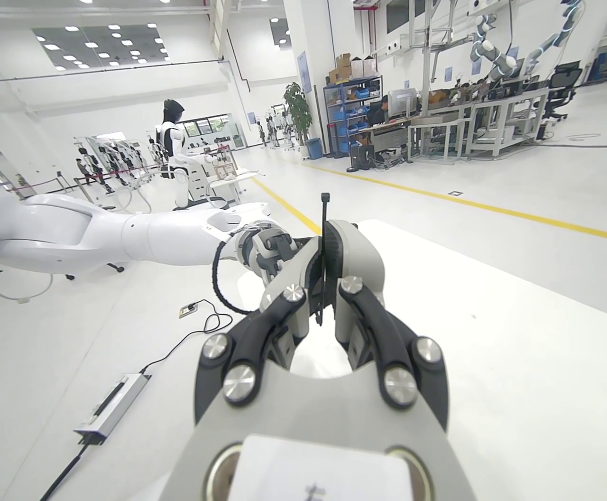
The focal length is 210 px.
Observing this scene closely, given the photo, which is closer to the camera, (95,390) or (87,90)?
(95,390)

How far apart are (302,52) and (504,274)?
6.002m

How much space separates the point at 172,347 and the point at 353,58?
625.4 centimetres

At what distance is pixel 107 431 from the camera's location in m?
0.950

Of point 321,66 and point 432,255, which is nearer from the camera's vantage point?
point 432,255

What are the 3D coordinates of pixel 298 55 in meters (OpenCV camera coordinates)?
(-0.550, -4.149, 4.896)

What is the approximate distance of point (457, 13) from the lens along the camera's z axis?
379.9 centimetres

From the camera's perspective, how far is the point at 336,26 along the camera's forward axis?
4.638m

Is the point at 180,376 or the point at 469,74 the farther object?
the point at 469,74

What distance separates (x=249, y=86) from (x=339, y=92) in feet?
11.067

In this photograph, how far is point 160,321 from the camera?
1.531 m

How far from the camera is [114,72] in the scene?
5.330 meters

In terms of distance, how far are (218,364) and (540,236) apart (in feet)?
7.532

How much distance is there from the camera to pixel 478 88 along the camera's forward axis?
3223mm

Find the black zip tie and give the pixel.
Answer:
(326, 198)

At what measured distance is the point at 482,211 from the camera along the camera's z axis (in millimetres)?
2066

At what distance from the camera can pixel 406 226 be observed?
207.0 cm

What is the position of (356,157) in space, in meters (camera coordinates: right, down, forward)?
(0.680, -1.504, 4.144)
